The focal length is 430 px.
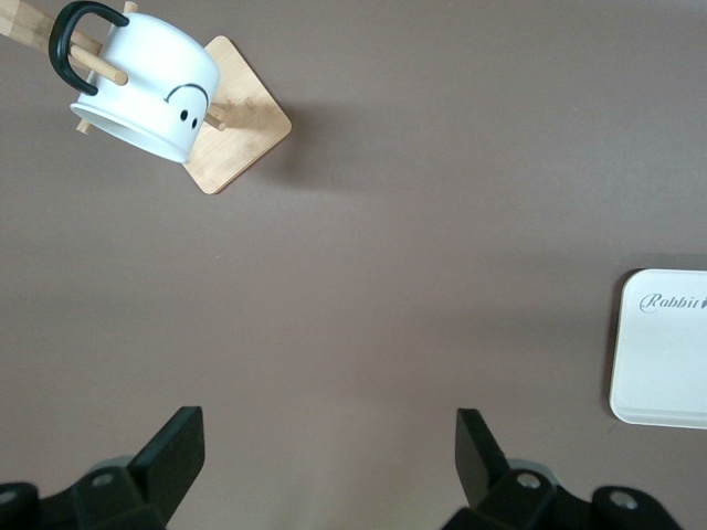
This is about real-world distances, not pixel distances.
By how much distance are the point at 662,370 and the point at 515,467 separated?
24.28 inches

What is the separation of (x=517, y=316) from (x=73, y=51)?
0.57m

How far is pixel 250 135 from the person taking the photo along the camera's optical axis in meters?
0.60

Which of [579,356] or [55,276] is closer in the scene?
[579,356]

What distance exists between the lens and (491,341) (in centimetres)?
61.5

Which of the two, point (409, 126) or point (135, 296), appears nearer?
point (409, 126)

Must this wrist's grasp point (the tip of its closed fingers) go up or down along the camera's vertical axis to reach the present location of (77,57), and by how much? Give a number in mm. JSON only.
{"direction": "up", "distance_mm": 209}

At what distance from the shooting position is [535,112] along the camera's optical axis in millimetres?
566

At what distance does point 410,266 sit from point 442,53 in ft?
0.95

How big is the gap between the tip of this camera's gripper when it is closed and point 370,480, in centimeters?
56.7

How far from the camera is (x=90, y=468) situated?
0.71 meters

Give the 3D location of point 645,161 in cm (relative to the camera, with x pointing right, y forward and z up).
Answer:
(38.1, 56.0, 14.3)

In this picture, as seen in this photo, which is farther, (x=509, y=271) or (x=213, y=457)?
(x=213, y=457)

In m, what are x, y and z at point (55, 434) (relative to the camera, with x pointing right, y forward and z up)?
(-0.505, 0.711, -0.276)

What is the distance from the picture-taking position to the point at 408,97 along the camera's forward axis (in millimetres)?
580

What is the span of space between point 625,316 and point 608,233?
0.385 feet

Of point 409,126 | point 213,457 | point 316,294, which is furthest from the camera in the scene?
point 213,457

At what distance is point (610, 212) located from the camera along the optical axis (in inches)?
22.58

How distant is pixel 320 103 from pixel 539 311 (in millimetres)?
423

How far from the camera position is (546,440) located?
0.63m

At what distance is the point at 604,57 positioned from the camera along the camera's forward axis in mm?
548

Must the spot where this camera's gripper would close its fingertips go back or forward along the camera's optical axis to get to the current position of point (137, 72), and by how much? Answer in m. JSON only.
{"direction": "forward", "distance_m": 0.151}

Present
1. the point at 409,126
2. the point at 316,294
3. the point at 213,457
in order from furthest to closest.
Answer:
the point at 213,457
the point at 316,294
the point at 409,126

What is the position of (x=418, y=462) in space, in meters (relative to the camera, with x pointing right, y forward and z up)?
(0.093, 0.651, -0.294)

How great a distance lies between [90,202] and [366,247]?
42.8 cm

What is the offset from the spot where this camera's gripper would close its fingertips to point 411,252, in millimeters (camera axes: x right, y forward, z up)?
(87, 444, 87)

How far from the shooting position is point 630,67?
54.6cm
